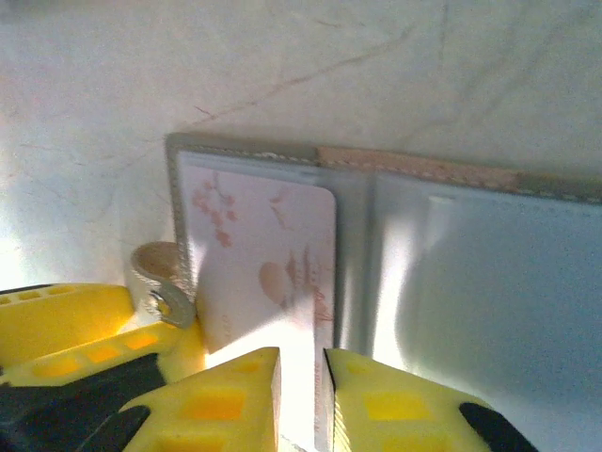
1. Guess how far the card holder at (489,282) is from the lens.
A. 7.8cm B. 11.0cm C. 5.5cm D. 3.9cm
A. 7.8cm
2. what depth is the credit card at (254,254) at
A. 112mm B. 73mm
A. 112mm
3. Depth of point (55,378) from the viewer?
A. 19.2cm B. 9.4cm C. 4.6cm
B. 9.4cm
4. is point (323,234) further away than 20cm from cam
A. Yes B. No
B. No
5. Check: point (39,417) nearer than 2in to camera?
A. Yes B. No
B. No
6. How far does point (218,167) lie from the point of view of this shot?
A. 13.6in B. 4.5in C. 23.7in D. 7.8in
B. 4.5in
